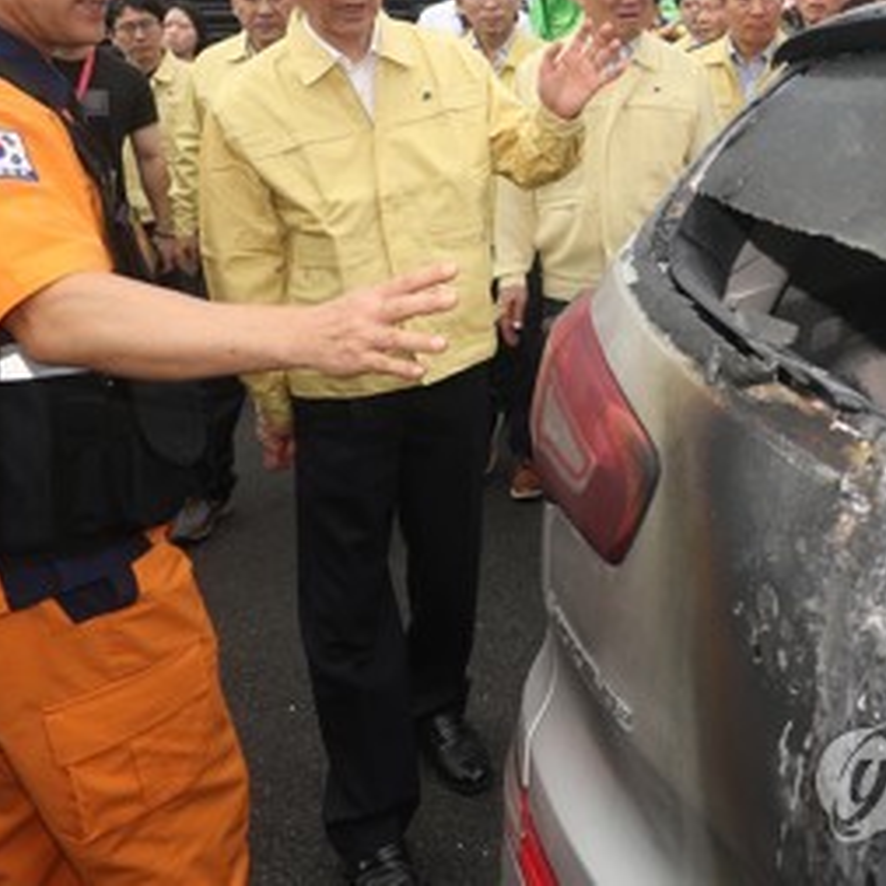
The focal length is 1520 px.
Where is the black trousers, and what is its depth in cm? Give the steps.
Position in the image: (358, 586)
Edge pixels: (365, 852), (404, 390)
Span in the image = √((404 − 365)² + (852 − 390)²) = 464 px
Real span ≈ 76.1 cm
Depth = focal length × real span ÷ span in the image = 1520 × 76.1 ÷ 464 = 249.3 cm
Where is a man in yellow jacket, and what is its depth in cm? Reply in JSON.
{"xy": [614, 152], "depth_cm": 348.3}
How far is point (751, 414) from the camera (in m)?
1.401
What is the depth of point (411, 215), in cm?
249.9
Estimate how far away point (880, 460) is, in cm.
130.8
